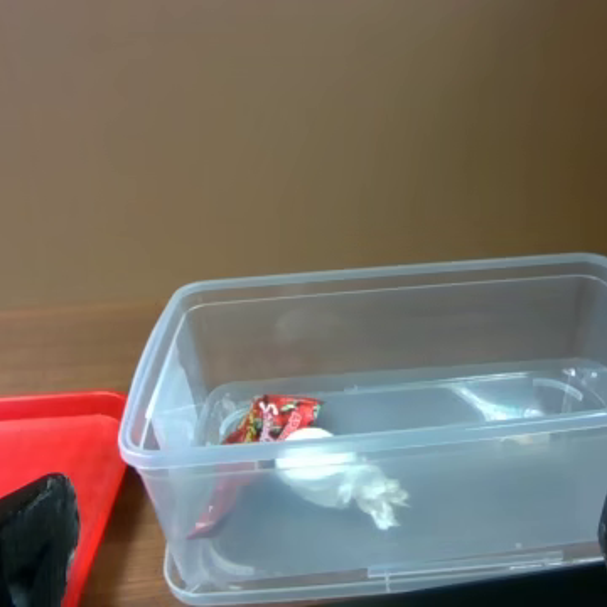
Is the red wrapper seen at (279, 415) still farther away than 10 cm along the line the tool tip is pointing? Yes
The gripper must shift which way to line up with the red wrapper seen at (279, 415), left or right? Left
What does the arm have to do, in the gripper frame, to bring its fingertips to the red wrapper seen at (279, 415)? Left: 4.4 cm / down: 16.3 cm / forward: 24.7 cm
